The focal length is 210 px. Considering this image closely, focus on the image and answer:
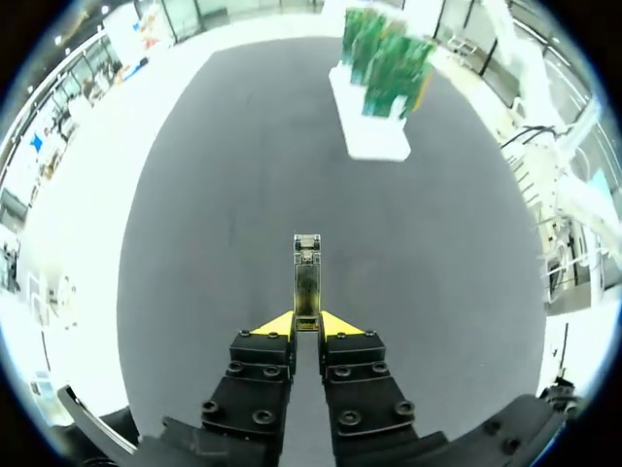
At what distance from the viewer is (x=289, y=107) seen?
0.265 meters

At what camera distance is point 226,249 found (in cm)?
19.7

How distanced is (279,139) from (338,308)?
0.213 meters

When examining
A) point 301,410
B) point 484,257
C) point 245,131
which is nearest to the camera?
point 301,410

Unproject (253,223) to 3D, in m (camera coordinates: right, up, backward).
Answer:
(-0.062, 0.014, -0.206)

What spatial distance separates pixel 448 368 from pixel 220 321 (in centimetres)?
24.7

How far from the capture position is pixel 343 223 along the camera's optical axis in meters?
0.205

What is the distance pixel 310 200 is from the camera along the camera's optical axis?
21.3 centimetres

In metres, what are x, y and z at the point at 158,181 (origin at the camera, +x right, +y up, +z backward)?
(-0.223, 0.080, -0.228)

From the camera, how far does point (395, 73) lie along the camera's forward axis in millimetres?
142

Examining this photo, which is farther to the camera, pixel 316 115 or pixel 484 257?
pixel 316 115

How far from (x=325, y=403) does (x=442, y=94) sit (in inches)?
22.58

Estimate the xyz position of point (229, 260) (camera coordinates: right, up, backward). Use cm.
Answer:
(-8.3, -2.3, -19.3)

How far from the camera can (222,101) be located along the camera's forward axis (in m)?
0.279

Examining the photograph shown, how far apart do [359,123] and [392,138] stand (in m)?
0.052

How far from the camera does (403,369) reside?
15.7 centimetres

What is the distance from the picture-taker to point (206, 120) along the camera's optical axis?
0.864ft

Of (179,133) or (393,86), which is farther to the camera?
(179,133)

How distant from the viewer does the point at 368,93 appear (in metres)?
0.171

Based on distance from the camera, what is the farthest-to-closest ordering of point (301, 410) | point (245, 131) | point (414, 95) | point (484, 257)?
point (245, 131) > point (484, 257) > point (414, 95) > point (301, 410)

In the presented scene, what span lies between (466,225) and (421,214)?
0.071 meters

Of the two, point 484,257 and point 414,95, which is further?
point 484,257

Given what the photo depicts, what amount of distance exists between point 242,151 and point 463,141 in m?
0.356
